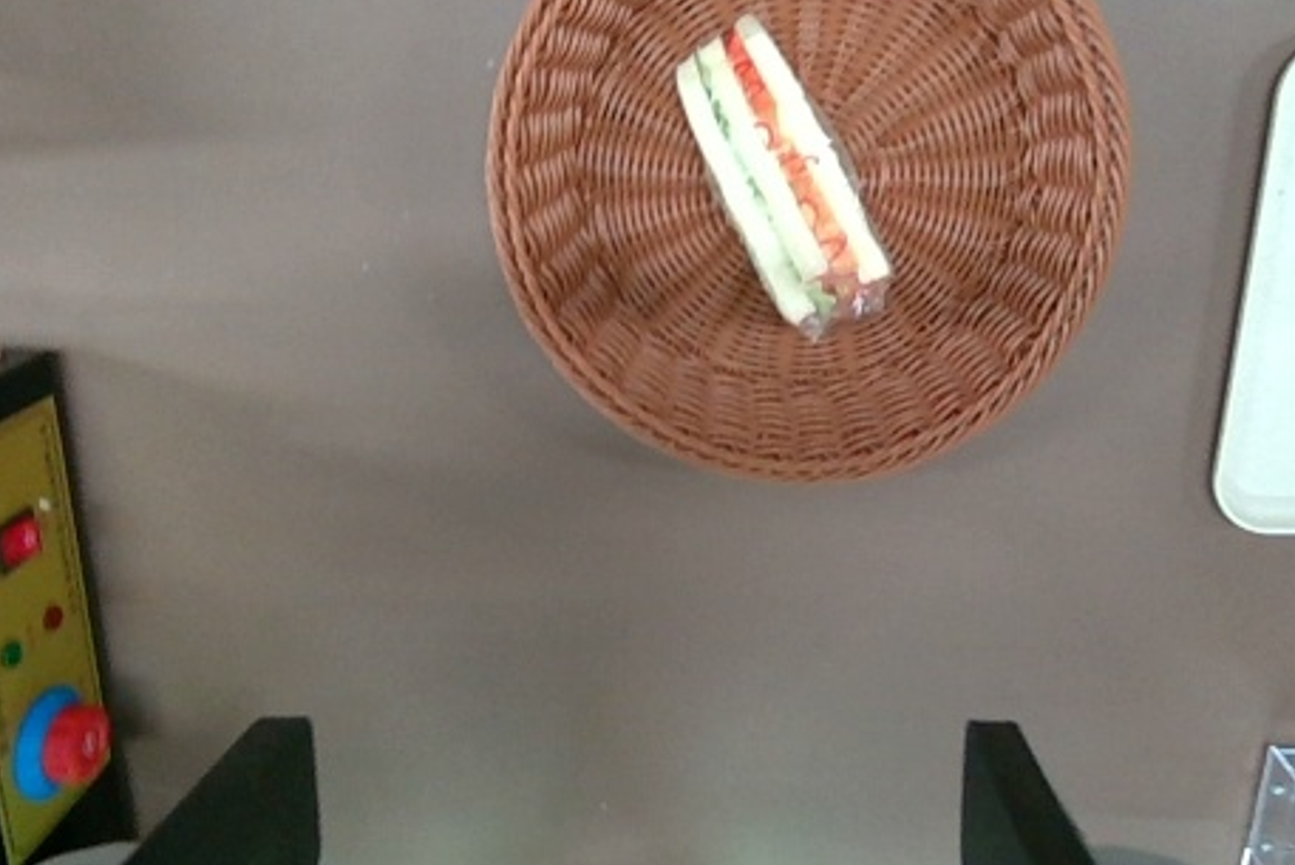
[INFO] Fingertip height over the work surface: 422 mm
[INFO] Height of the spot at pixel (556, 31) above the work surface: 51 mm
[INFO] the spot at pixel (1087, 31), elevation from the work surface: 57 mm
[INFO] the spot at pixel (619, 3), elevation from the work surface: 24 mm
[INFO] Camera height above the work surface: 561 mm
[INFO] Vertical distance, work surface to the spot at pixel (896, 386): 20 mm
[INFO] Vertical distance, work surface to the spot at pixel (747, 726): 0 mm
